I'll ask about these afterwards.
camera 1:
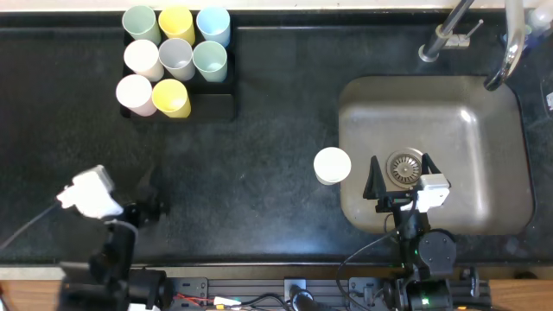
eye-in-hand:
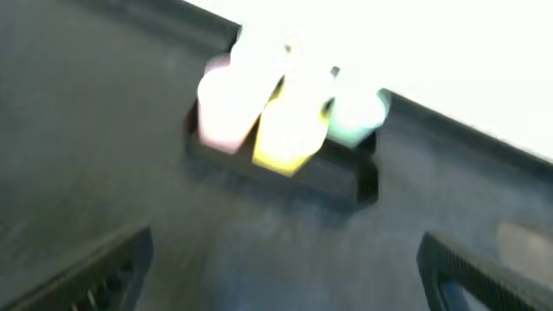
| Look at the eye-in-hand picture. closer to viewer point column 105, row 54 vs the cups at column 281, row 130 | the cups at column 281, row 130 |
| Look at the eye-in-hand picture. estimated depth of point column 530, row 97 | 51.6 cm |
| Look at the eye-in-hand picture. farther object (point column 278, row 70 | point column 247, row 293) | point column 278, row 70 |
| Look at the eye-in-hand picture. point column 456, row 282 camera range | 7.4 cm |
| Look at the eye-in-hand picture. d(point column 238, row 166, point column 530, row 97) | 55.8 cm |
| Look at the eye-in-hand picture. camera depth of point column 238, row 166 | 37.8 cm |
